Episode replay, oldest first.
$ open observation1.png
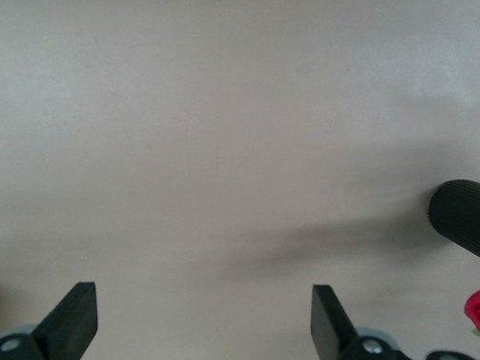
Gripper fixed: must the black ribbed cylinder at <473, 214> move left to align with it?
Yes.
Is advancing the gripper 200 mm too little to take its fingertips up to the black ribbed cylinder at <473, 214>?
Yes.
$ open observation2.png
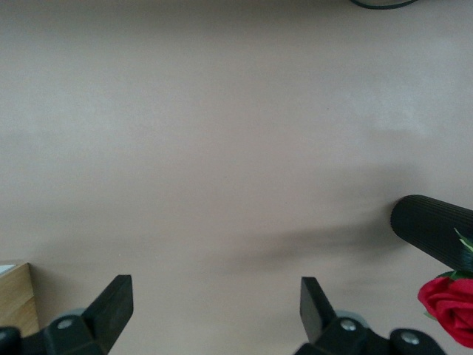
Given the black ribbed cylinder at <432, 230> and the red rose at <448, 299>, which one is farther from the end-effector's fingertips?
black ribbed cylinder
